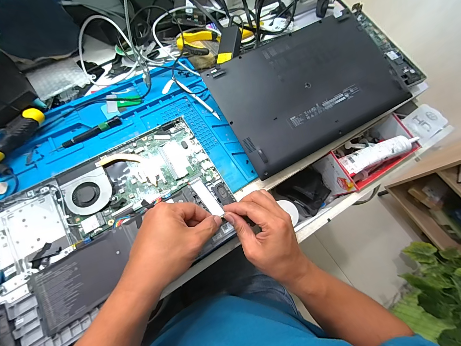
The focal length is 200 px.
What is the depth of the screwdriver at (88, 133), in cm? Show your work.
Opposite edges: (56, 149), (121, 119)
Physical span parallel to the image plane ≈ 13.2 cm
Apparent span = √((121 − 56)² + (149 − 119)²) = 72 px
Distance = focal length × physical span ÷ apparent span = 200 × 13.2 ÷ 72 = 36.7 cm
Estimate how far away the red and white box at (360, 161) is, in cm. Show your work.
Opposite edges: (325, 185), (408, 130)
Physical span parallel to the image plane ≈ 21.4 cm
Apparent span = √((408 − 325)² + (185 − 130)²) = 100 px
Distance = focal length × physical span ÷ apparent span = 200 × 21.4 ÷ 100 = 42.8 cm
